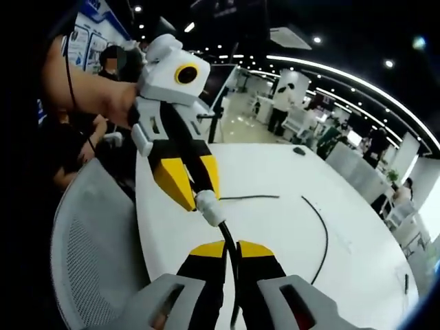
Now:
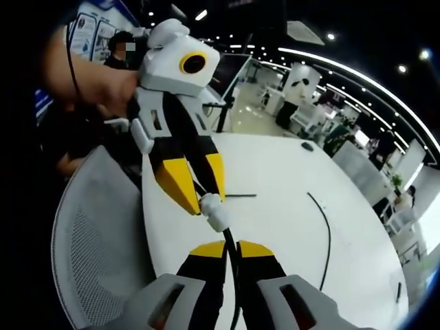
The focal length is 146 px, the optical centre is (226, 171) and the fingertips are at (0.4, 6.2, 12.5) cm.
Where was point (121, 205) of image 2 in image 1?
[116, 217]
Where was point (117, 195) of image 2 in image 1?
[112, 207]
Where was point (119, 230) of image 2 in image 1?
[115, 240]
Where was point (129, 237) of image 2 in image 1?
[124, 247]
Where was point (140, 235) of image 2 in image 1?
[135, 247]
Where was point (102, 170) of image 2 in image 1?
[97, 181]
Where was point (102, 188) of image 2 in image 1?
[97, 199]
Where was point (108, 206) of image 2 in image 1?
[103, 217]
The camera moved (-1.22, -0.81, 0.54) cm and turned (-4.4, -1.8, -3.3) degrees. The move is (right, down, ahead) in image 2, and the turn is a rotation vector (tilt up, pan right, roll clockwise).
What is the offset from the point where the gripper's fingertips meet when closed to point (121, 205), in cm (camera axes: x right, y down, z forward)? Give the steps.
Match in image 1: (116, 217)
Lens distortion: too large to triangulate
Depth ≈ 24.9 cm
Right of the camera ≈ -22.7 cm
Down from the camera ≈ 7.5 cm
From the fingertips = (right, down, depth) - fingertips = (-22.7, 7.5, 24.9) - (0.4, 6.2, 12.5) = (-23.1, 1.3, 12.4) cm
If I closed now, would that point be between the fingertips? no
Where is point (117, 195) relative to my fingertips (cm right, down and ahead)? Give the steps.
Match in image 1: (112, 207)
Lens distortion: too large to triangulate
Depth ≈ 24.4 cm
Right of the camera ≈ -23.3 cm
Down from the camera ≈ 5.2 cm
From the fingertips = (right, down, depth) - fingertips = (-23.3, 5.2, 24.4) - (0.4, 6.2, 12.5) = (-23.7, -1.0, 11.9) cm
If I closed now, would that point be between the fingertips? no
